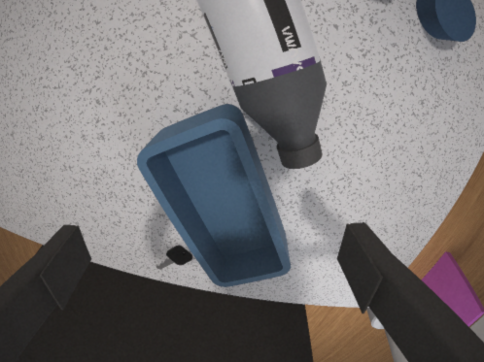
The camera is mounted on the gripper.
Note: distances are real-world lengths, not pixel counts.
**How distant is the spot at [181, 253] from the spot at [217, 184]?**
101 millimetres

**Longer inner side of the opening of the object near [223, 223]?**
136 millimetres

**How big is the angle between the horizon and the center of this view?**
60 degrees

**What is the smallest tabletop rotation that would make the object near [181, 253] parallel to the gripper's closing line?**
37 degrees

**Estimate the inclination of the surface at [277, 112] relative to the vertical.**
59 degrees

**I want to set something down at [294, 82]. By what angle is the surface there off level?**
12 degrees

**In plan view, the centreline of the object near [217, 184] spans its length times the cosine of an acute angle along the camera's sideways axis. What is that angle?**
70 degrees

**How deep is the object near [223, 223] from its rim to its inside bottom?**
35 millimetres

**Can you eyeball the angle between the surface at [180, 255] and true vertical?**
89 degrees

